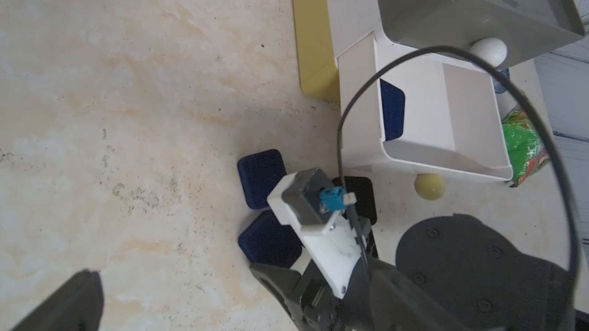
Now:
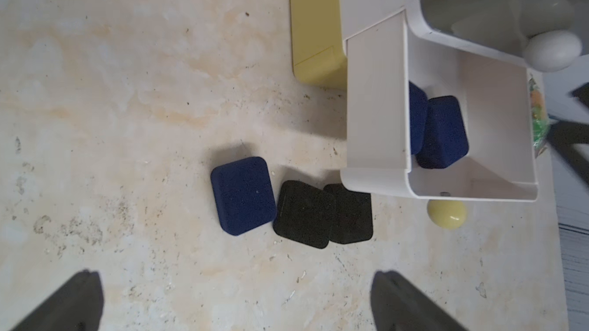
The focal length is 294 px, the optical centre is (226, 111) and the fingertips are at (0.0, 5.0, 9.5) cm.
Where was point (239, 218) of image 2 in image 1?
[261, 196]
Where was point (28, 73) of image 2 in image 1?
[112, 86]
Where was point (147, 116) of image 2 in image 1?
[190, 117]
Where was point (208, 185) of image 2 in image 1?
[236, 171]
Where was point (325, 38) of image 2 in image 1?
[321, 58]
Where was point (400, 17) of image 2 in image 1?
[370, 36]
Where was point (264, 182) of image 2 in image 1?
[280, 169]
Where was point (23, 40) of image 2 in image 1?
[109, 64]
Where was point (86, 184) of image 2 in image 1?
[148, 164]
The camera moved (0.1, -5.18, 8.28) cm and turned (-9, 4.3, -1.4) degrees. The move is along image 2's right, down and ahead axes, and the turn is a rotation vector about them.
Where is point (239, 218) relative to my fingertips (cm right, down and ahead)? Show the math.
Same point in image 1: (261, 196)
Lens distortion: small
With the camera's turn undone = (261, 196) rotated by (9, -4.3, 1.4) degrees = (237, 148)
Parallax in y = 148 - 218 = -70 px
Pixels from centre = 148 - 111 = 37 px
Depth = (focal length · move down - pixels from centre · move ahead) / parallax = (294 · (-5.18) - 37 · 8.28) / (-70) = (-1522.92 - 306.36) / (-70) = -1829.28 / (-70) = 26.1 cm
Right of the camera ≈ 1.2 cm
Down from the camera ≈ 8.9 cm
From the fingertips = (right, down, depth) - fingertips = (1.2, 8.9, 26.1) - (0.0, 5.0, 9.5) = (1.2, 3.9, 16.6) cm
Between the fingers? no
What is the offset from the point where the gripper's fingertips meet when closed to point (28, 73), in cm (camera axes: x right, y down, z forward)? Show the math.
Same point in image 1: (112, 86)
Lens distortion: small
With the camera's turn undone = (112, 86) rotated by (9, -4.3, 1.4) degrees = (83, 34)
Parallax in x = 83 - 28 = 55 px
Pixels from centre = 83 - 226 = -143 px
Depth = (focal length · move right - pixels from centre · move ahead) / parallax = (294 · 0.1 - (-143) · 8.28) / 55 = (29.4 - (-1184.04)) / 55 = 1213.44 / 55 = 22.1 cm
Right of the camera ≈ -15.0 cm
Down from the camera ≈ -2.7 cm
From the fingertips = (right, down, depth) - fingertips = (-15.0, -2.7, 22.1) - (0.0, 5.0, 9.5) = (-15.0, -7.7, 12.6) cm
Between the fingers? no
